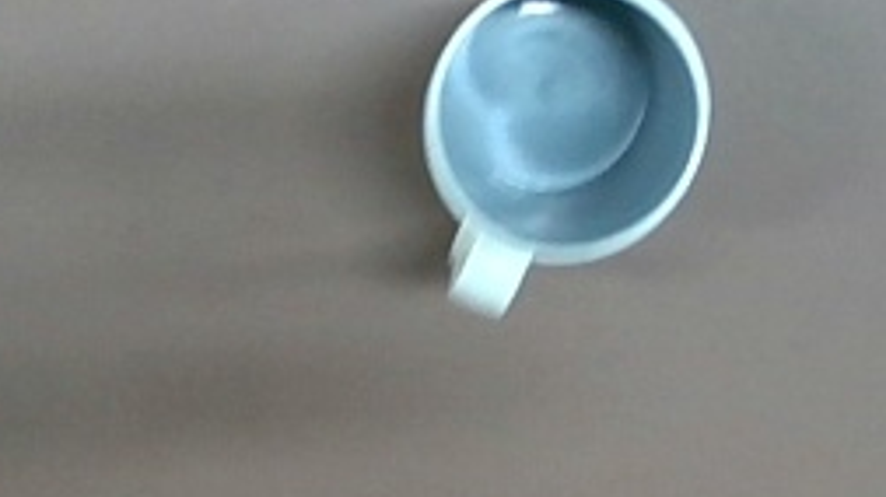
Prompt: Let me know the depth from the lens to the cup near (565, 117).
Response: approx. 48.0 centimetres

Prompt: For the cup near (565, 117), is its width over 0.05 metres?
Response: yes

